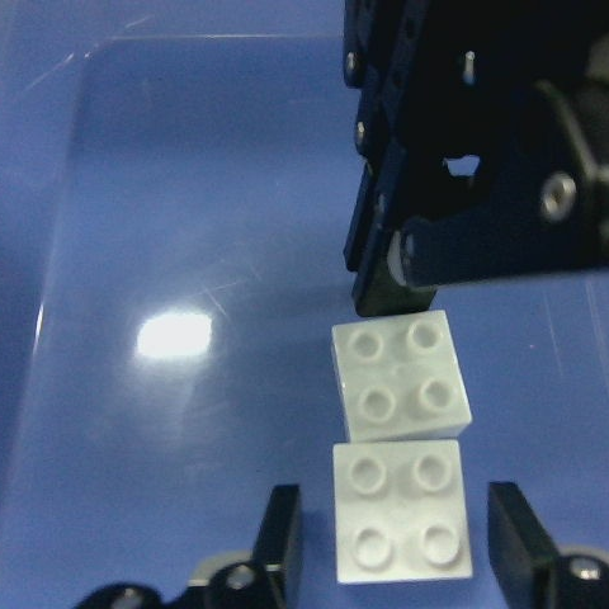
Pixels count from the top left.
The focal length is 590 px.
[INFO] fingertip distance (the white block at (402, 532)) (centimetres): 2
